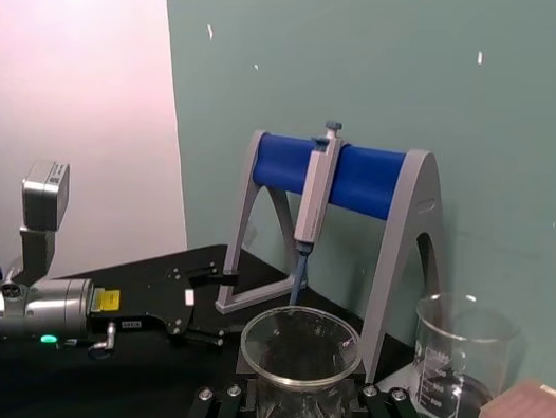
Estimate the true distance between pixel (129, 55) and pixel (85, 231). Report lengths in centimeters. Round it. Reply in plain English. Answer: The distance separating pixel (129, 55) and pixel (85, 231) is roughly 44 cm.
What's the camera depth reading for pixel (85, 231) (centimeters)? Round it. Reply in plain English. Answer: Pixel (85, 231) is at a depth of 104 cm.
Am I right that pixel (219, 124) is closer to the camera than pixel (93, 340), or not? Yes or no? Answer: no
How much depth separates pixel (441, 3) from pixel (162, 225) (centimeters)? Round it. Reply in plain English. Answer: The range offset of pixel (162, 225) beyond pixel (441, 3) is 69 cm.
